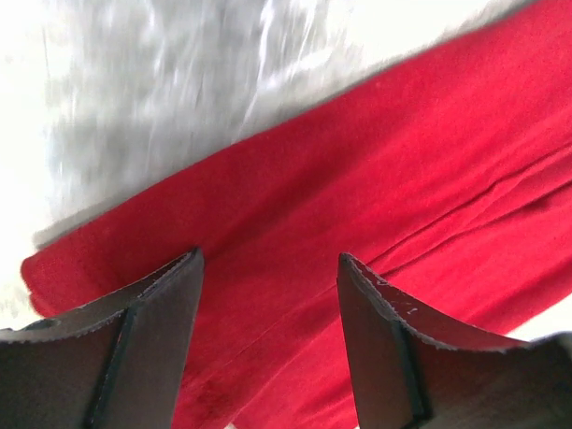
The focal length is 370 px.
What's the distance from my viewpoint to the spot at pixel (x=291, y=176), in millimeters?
Roughly 148 millimeters from the viewpoint.

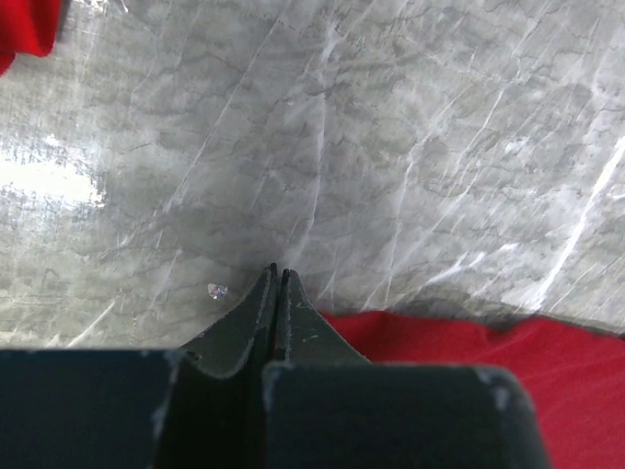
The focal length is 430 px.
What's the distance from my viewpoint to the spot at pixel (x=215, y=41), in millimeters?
Roughly 113 millimeters from the viewpoint.

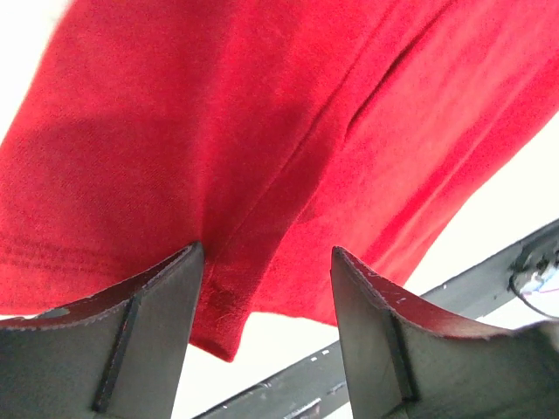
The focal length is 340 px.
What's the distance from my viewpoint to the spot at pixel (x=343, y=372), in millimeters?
Roughly 300 millimeters from the viewpoint.

